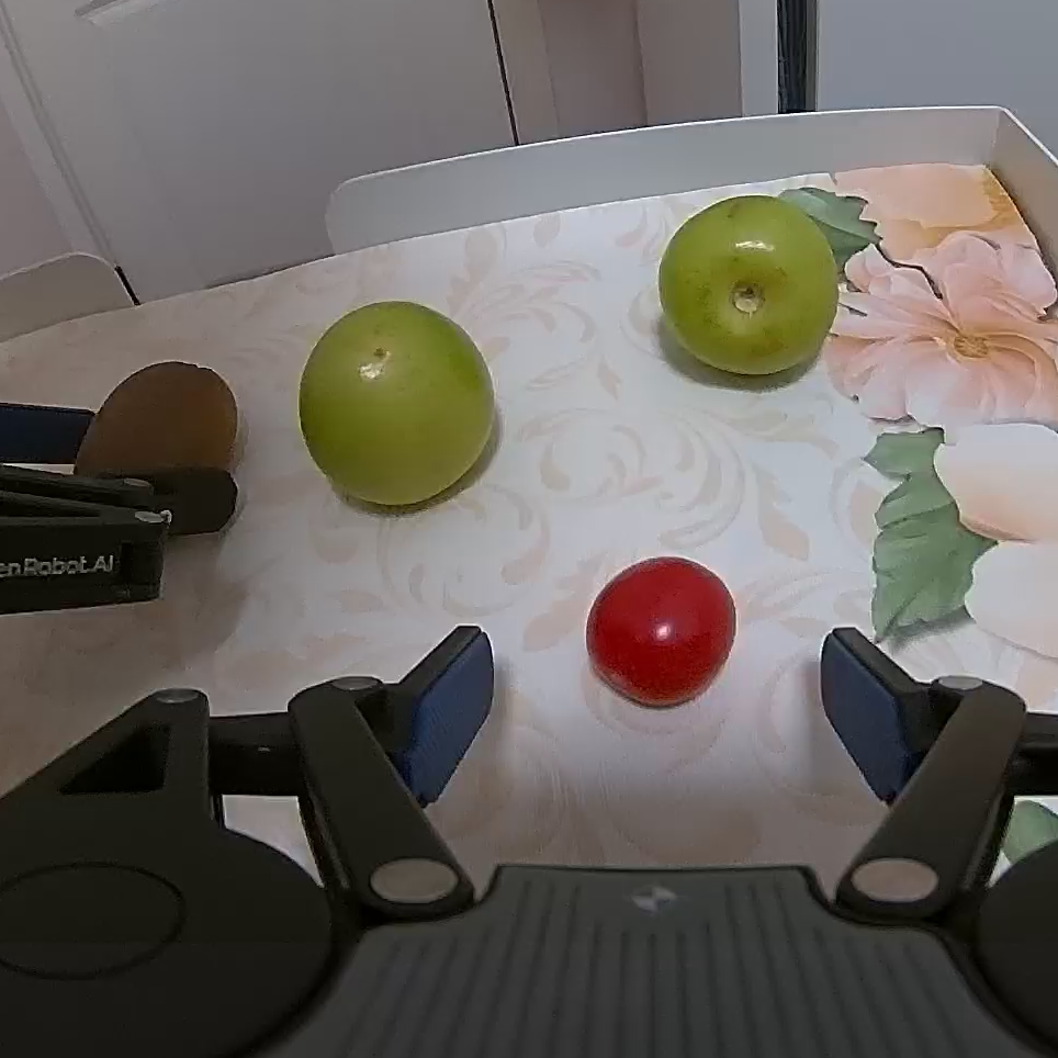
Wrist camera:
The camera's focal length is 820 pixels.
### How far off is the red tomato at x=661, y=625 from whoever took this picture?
16.8 centimeters

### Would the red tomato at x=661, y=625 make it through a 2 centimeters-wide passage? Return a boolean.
false

